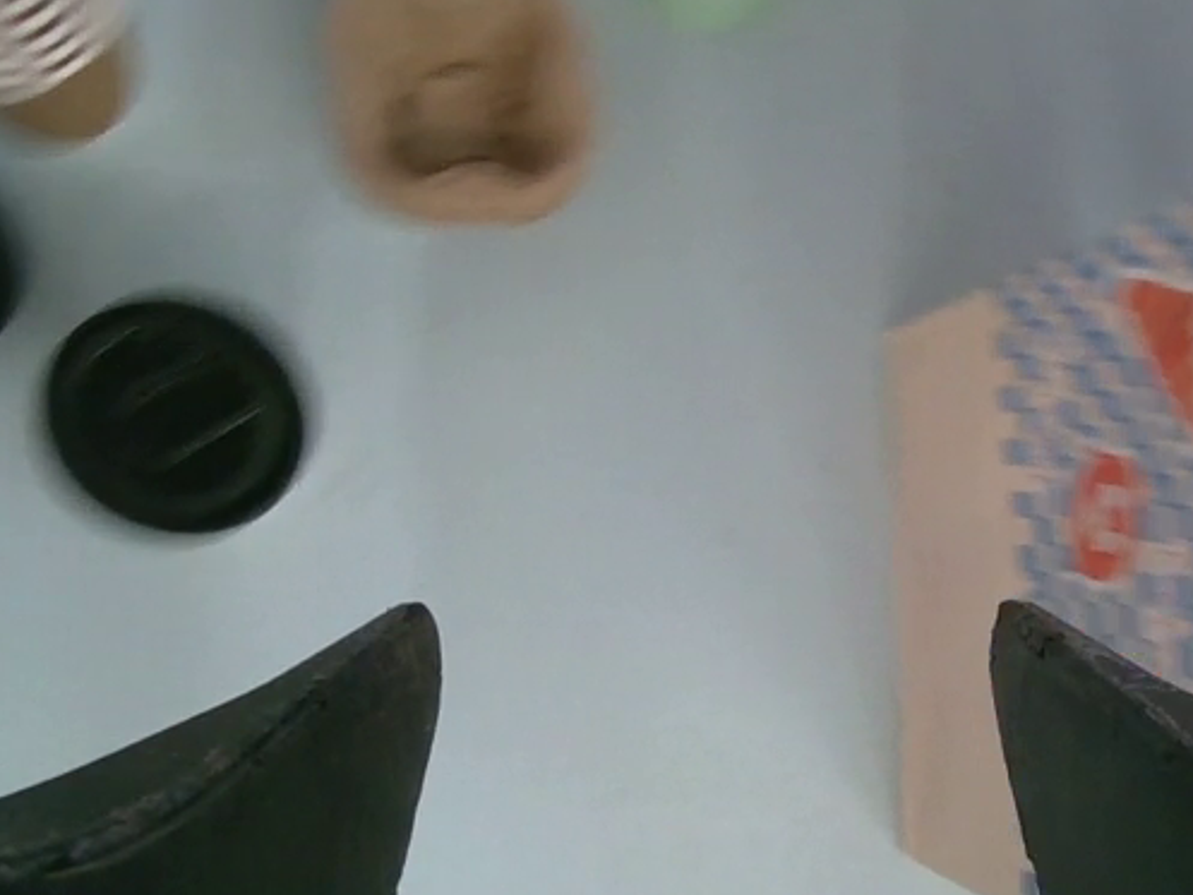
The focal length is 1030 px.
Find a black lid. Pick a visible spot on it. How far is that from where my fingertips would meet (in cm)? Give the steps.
Where the fingertips would meet: pixel (714, 626), depth ≈ 14.9 cm
Black lid: pixel (171, 392), depth ≈ 35.3 cm
Ahead = object depth - fingertip depth = 35.3 - 14.9 = 20.4 cm
Right of the fingertips ≈ -18.9 cm
Down from the fingertips ≈ -5.6 cm
Total distance = sqrt(ahead^2 + right^2 + down^2) = sqrt(20.4^2 + (-18.9)^2 + (-5.6)^2) = 28.4 cm
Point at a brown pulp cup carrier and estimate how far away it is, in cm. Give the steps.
Location: (454, 49)
Edges: (330, 74), (584, 74)
Span in the image = 584 - 330 = 254 px
Actual span ≈ 10.2 cm
Depth = focal length * actual span / span in the image = 1030 * 10.2 / 254 = 41.4 cm
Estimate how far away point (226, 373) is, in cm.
36.0
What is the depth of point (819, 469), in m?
0.536
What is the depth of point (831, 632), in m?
0.534
